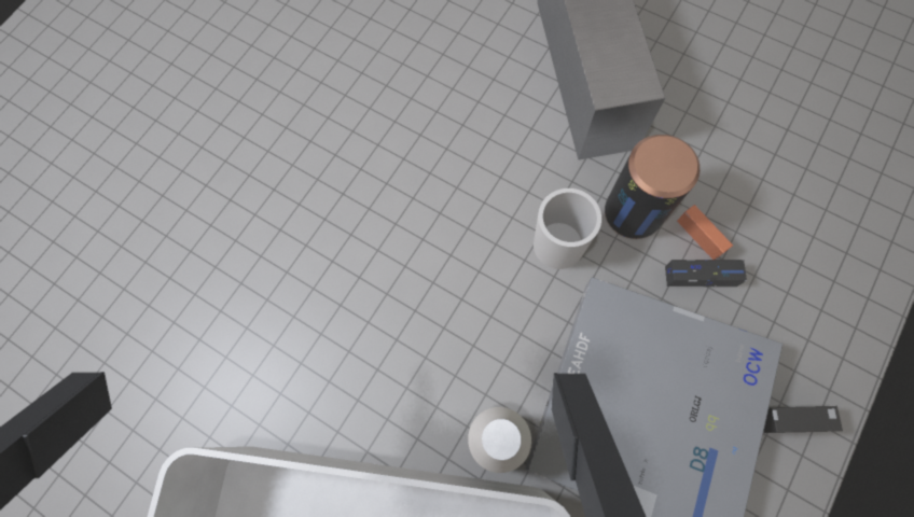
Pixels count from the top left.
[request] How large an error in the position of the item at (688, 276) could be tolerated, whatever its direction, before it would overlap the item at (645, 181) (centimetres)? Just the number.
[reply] 3.7
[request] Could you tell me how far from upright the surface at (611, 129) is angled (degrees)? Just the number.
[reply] 0
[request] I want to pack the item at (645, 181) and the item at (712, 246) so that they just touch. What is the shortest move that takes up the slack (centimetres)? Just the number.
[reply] 1.6
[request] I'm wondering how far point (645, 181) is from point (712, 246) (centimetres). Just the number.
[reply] 14.2
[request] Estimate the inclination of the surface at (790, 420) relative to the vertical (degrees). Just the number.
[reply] 90
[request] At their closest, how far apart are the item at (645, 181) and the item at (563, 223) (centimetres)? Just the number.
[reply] 3.0
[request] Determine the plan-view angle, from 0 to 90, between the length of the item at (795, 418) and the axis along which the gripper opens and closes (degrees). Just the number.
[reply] 2
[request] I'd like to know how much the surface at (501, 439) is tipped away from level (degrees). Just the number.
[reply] 0
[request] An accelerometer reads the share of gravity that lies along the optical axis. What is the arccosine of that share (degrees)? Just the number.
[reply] 18
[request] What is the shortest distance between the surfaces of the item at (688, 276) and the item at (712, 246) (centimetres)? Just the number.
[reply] 0.6
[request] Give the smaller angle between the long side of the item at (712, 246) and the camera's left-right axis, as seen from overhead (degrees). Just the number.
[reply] 54
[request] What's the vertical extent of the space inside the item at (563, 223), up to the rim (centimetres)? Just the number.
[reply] 7.9
